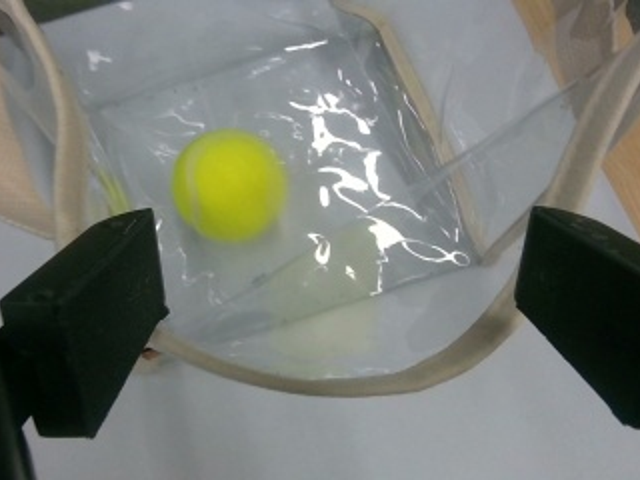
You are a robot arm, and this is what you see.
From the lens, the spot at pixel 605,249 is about 3 in away.
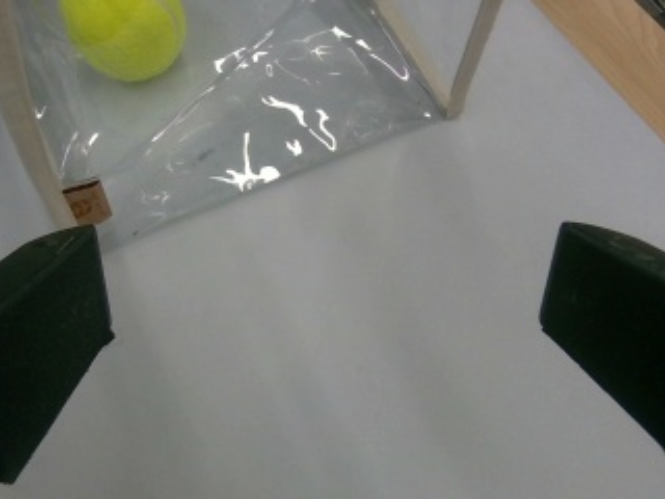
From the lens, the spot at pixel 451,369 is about 9 in away.
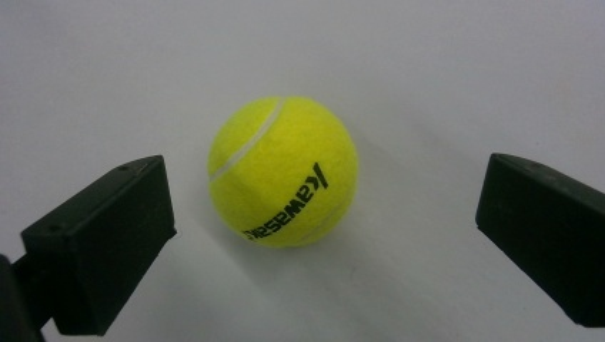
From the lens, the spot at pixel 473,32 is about 9 in away.
